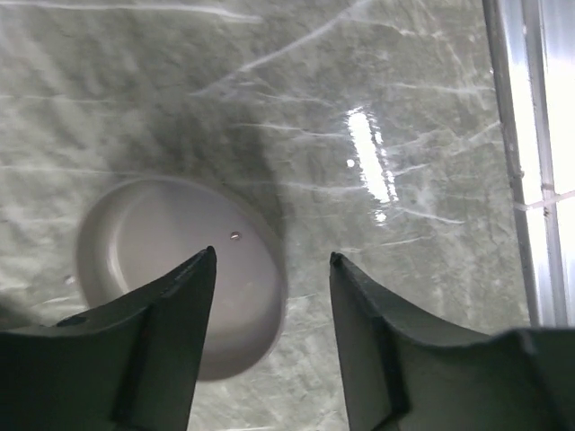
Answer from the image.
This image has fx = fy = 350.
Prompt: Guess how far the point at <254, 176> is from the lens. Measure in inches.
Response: Approx. 7.4 in.

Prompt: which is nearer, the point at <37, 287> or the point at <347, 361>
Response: The point at <347, 361>.

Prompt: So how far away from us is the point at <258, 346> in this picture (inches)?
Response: Approx. 7.0 in.

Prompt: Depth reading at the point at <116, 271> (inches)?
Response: Approx. 7.8 in.

